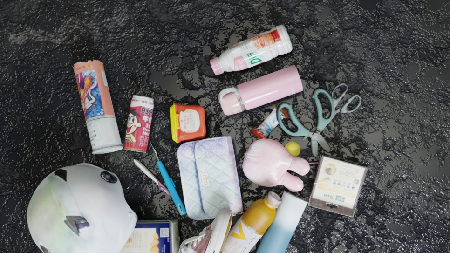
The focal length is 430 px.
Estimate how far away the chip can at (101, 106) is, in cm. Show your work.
Edge pixels: (87, 61), (108, 153)
Real size across the view ≈ 22.6 cm
Apparent size = √((108 - 87)² + (153 - 61)²) = 94 px
Distance from the camera = focal length × real size / apparent size = 430 × 22.6 / 94 = 103.4 cm
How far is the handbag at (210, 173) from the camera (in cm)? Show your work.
Edge pixels: (201, 139), (214, 217)
Real size across the view ≈ 18.9 cm
Apparent size = √((214 - 201)² + (217 - 139)²) = 79 px
Distance from the camera = focal length × real size / apparent size = 430 × 18.9 / 79 = 102.9 cm
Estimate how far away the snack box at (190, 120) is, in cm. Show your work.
Edge pixels: (178, 103), (178, 143)
Real size across the view ≈ 9.4 cm
Apparent size = 143 - 103 = 40 px
Distance from the camera = focal length × real size / apparent size = 430 × 9.4 / 40 = 101.0 cm
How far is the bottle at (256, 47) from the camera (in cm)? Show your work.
Edge pixels: (212, 69), (289, 36)
Real size across the view ≈ 20.2 cm
Apparent size = √((289 - 212)² + (69 - 36)²) = 84 px
Distance from the camera = focal length × real size / apparent size = 430 × 20.2 / 84 = 103.4 cm
